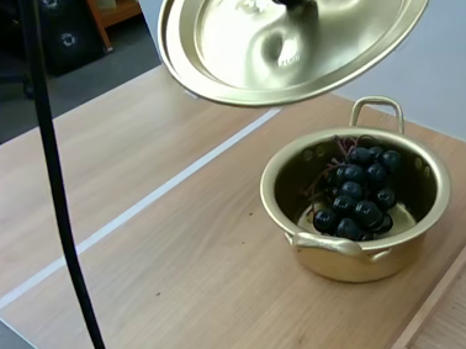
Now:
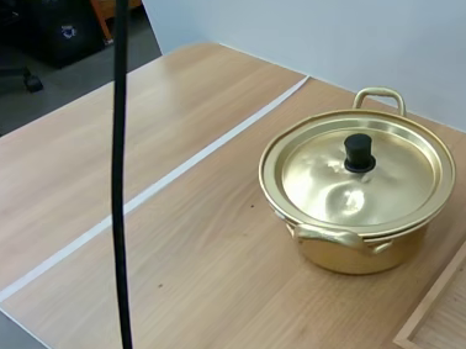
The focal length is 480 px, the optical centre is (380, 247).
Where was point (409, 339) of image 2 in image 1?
[407, 347]
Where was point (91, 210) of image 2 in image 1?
[89, 218]
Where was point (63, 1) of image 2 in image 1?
[63, 10]
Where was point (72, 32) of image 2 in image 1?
[71, 40]
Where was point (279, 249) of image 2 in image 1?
[277, 257]
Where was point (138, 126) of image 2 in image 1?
[137, 134]
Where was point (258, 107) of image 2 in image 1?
[257, 116]
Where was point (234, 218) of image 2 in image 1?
[233, 226]
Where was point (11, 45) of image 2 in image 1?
[11, 52]
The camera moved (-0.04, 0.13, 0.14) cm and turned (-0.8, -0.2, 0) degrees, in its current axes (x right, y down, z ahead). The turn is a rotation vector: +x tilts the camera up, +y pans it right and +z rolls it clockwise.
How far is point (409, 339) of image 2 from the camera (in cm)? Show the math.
In image 1: (407, 347)
Lens distortion: small
With the camera's turn undone = (407, 347) rotated by (0.8, 0.2, 0) degrees = (409, 340)
Disparity in y = 340 − 339 = 1 px, too small to triangulate
Estimated depth ≈ 37.2 cm
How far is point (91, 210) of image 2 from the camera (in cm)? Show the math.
In image 1: (89, 218)
Lens distortion: small
With the camera's turn undone = (89, 218) rotated by (0.8, 0.2, 0) degrees = (91, 211)
Disparity in y = 211 − 210 = 1 px, too small to triangulate
Estimated depth ≈ 48.0 cm
